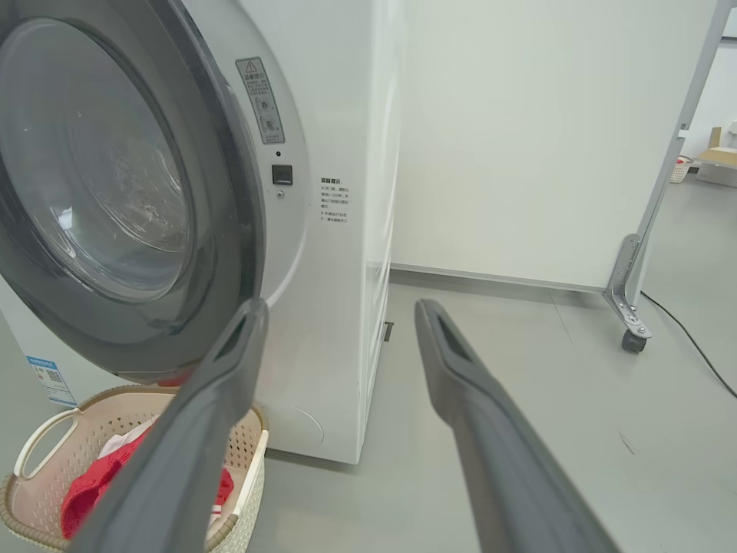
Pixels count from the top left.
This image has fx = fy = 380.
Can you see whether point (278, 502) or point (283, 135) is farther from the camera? point (278, 502)
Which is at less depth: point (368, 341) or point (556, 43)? point (368, 341)
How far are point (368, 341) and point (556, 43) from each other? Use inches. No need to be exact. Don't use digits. twenty-eight inches
